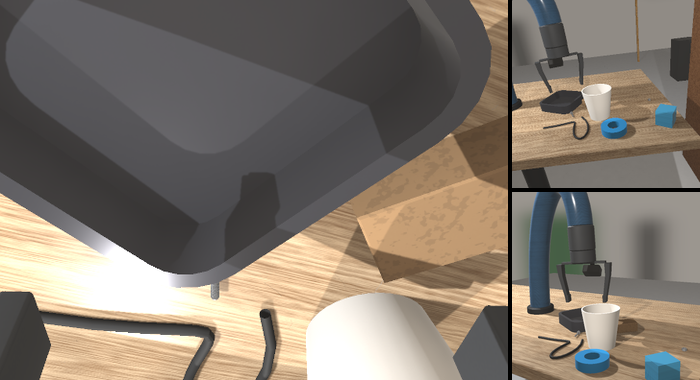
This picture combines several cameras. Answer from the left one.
The Euclidean distance from the gripper fingertips to the box @ (446, 202) is 8.5 centimeters.
